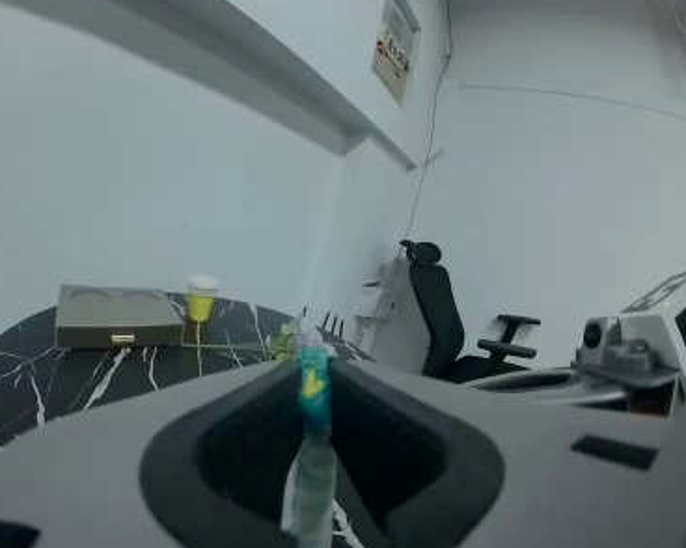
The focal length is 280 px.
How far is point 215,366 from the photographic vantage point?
504 millimetres

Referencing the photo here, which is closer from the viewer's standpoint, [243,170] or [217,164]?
[217,164]

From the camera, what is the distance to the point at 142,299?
54.1 centimetres

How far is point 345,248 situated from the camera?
4.522 ft

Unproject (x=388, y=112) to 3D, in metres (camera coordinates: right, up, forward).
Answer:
(0.233, 0.753, 1.193)

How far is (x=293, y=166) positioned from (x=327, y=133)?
251 millimetres

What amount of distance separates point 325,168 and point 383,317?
42.47 inches

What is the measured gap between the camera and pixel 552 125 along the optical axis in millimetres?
1381

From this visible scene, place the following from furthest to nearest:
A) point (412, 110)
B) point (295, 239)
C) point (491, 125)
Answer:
1. point (491, 125)
2. point (412, 110)
3. point (295, 239)

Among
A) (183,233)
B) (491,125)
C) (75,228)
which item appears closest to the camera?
(75,228)

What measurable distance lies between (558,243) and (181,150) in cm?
187.8

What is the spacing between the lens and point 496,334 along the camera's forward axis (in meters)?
1.663

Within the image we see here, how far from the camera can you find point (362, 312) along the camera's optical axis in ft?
5.706

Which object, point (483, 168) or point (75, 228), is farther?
point (483, 168)

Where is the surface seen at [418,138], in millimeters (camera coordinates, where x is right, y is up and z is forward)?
(490, 828, 1614)

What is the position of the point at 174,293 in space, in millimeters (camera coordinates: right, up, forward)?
(-480, -70, 730)

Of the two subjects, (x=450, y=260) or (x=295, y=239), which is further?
(x=450, y=260)

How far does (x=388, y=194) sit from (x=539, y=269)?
99.5 centimetres

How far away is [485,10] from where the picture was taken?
1427mm

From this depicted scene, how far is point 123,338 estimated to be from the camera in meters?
0.426

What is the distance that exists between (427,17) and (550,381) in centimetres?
203.1

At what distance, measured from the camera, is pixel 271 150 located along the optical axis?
0.894 m

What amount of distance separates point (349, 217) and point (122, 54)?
3.526ft
